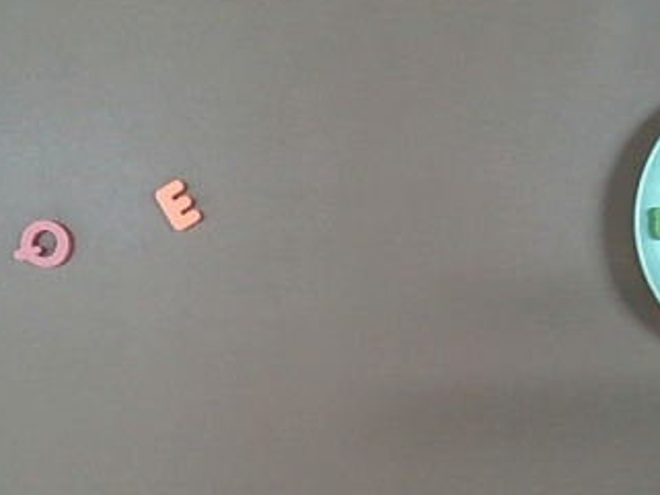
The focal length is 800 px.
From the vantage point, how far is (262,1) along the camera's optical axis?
0.558 meters

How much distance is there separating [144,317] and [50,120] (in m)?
0.151

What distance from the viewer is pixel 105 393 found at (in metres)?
0.562

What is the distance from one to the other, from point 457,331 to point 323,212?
12.8 centimetres

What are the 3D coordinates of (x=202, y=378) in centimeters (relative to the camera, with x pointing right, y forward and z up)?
(-9.0, 56.4, -9.4)

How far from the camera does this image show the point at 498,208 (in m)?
0.568

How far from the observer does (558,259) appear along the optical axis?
571 millimetres

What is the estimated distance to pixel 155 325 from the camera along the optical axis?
1.843 feet

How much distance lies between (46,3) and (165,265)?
0.649ft

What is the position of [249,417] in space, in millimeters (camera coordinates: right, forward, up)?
(-57, 566, -122)

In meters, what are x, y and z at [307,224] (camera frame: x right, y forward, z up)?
(-0.016, 0.563, 0.016)

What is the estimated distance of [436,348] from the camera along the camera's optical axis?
0.569 meters

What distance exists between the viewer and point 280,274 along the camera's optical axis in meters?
0.564

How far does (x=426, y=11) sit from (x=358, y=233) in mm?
163

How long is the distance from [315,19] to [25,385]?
0.327 m

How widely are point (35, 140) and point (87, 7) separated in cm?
9.8

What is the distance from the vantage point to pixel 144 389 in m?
0.563

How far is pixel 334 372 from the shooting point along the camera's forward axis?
1.861 feet
